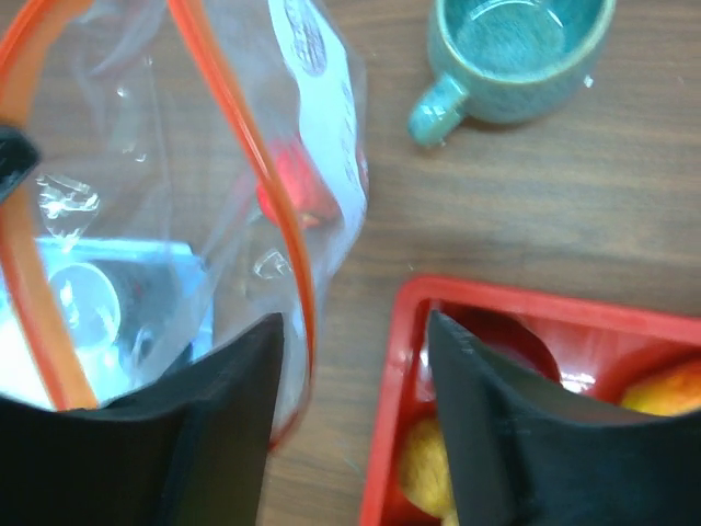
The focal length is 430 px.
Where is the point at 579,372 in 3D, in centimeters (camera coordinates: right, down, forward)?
(16.4, 7.6, 31.7)

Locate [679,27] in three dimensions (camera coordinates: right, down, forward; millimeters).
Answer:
(215, -163, 287)

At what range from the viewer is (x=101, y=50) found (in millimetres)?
383

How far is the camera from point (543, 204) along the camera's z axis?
0.315 m

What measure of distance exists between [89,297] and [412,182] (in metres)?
0.253

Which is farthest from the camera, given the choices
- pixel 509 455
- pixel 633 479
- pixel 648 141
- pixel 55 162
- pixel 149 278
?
pixel 55 162

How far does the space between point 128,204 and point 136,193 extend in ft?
0.043

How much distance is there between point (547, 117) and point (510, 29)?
6.7 centimetres

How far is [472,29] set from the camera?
0.304 m

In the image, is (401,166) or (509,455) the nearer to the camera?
(509,455)

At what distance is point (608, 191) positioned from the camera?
0.305 metres

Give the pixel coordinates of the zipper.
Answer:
[290,230]

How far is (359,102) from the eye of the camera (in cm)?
33.7

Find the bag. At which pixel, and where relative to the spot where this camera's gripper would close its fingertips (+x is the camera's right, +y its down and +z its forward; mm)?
[144,144], offset (-191, -130, 233)

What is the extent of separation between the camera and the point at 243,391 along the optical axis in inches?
3.83

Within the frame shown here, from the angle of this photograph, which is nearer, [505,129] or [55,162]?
[505,129]

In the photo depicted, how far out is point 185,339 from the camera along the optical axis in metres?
0.385

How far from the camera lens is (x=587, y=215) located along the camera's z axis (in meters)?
0.310

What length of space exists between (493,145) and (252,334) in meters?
0.263
